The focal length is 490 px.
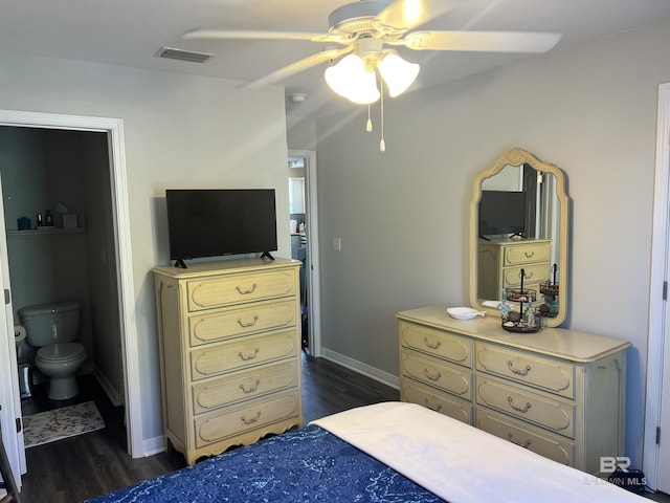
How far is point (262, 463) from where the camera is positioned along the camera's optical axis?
5.60ft

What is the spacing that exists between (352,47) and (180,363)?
6.56ft

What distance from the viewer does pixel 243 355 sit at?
118 inches

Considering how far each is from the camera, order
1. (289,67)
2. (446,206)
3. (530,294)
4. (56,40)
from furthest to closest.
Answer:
(446,206)
(530,294)
(56,40)
(289,67)

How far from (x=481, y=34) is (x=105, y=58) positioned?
2.15 meters

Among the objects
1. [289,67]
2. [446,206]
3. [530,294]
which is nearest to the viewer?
[289,67]

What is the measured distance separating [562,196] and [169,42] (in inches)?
89.9

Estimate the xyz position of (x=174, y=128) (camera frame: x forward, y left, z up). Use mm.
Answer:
(3156, 1028, 787)

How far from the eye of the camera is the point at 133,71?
298 centimetres

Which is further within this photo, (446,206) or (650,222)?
(446,206)

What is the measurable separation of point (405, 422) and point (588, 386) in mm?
987

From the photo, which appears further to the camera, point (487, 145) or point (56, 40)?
point (487, 145)

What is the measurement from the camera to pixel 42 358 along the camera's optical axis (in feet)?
12.8

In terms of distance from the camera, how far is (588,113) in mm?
2695

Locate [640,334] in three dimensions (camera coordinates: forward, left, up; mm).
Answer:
(2561, -1583, -432)

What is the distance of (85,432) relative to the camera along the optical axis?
3.41 m

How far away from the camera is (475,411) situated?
283cm

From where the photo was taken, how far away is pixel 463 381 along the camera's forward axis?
288 centimetres

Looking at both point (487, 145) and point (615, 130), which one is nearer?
point (615, 130)

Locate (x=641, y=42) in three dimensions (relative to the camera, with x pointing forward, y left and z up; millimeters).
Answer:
(2457, -1524, 1040)

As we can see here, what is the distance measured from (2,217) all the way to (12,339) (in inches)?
26.7

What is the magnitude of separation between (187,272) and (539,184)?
6.94 feet

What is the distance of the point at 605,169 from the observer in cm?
264
